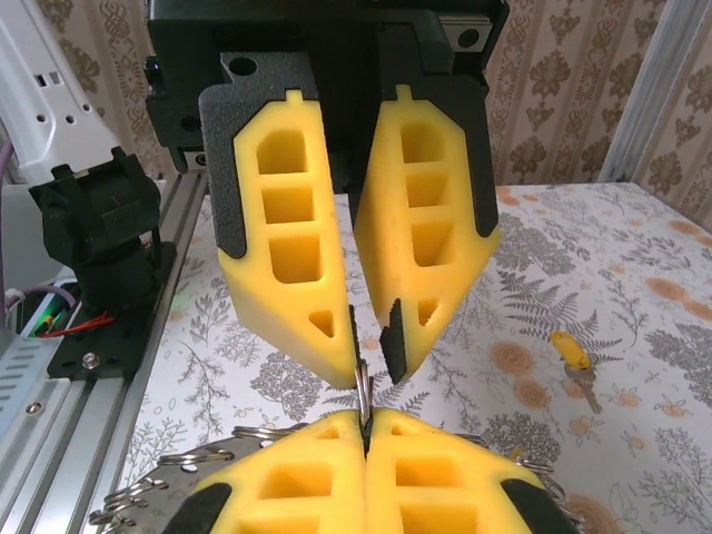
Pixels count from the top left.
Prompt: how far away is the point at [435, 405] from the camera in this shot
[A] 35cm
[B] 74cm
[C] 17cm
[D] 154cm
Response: [A]

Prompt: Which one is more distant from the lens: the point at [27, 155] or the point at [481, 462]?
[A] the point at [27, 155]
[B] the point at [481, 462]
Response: [A]

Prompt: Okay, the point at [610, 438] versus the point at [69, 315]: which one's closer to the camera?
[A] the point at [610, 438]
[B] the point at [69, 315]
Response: [A]

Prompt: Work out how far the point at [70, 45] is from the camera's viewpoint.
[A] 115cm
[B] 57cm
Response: [B]

